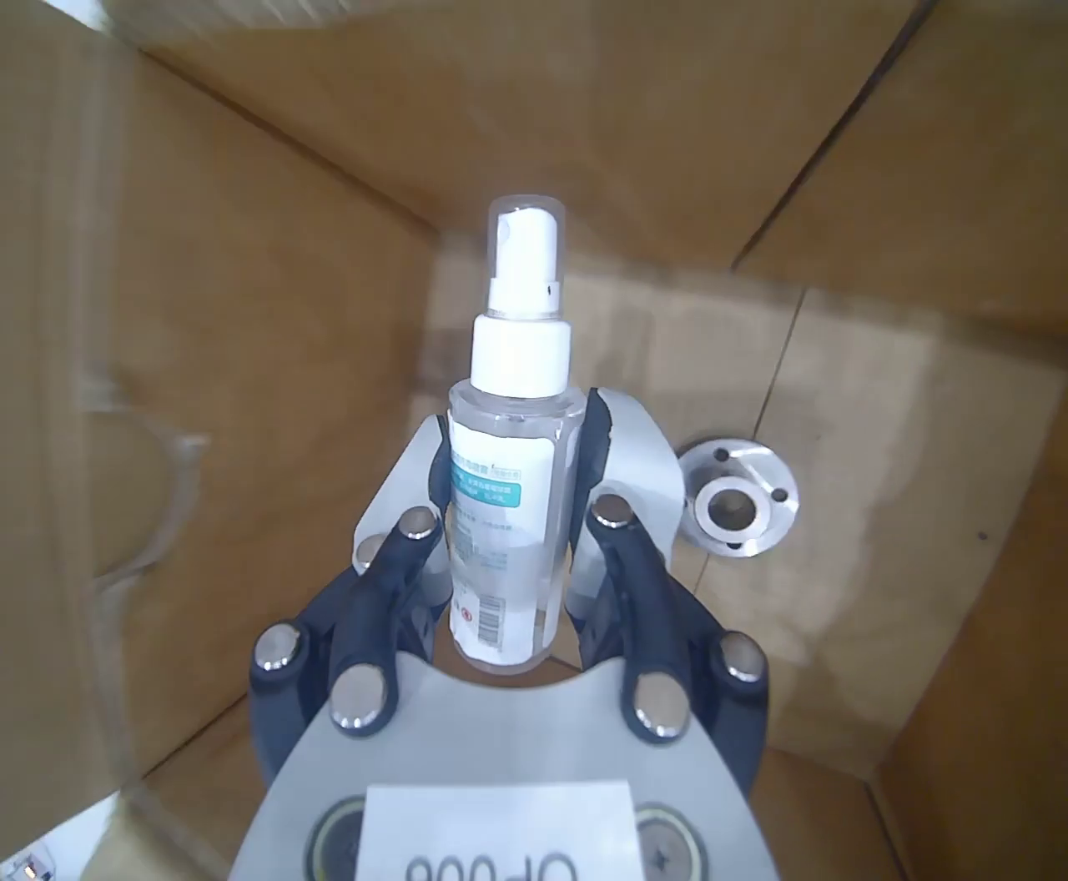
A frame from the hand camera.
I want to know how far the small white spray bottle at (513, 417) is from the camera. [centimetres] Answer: ~9.8 cm
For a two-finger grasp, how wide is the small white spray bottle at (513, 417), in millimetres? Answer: ~34 mm
